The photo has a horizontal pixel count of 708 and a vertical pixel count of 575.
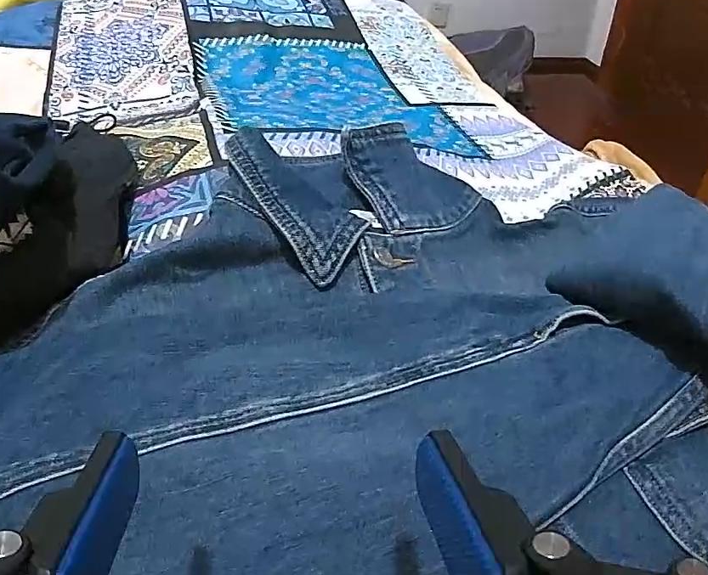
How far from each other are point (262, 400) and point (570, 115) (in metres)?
1.79

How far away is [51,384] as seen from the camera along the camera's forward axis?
0.22 meters

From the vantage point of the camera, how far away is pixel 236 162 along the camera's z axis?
0.29 m

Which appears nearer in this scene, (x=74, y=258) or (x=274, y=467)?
(x=274, y=467)

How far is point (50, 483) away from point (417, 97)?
516mm

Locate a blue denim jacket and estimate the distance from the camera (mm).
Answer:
(278, 373), 240 mm

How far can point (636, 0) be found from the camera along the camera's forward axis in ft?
5.16

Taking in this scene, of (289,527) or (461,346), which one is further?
(461,346)

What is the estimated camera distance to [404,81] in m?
0.58

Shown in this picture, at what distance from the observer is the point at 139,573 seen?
162mm

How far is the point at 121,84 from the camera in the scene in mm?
482

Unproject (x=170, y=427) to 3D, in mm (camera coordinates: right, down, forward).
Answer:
(-79, 61, 211)

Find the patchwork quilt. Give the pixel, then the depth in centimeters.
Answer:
(302, 76), 53.8 centimeters

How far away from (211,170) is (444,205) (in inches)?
6.13

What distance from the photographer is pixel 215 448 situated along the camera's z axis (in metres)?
0.21

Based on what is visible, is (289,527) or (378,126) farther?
(378,126)

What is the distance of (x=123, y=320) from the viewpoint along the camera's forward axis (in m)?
0.25

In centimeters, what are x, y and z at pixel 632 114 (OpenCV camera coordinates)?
(112.6, -68.5, 179.0)

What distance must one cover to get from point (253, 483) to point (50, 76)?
1.668ft
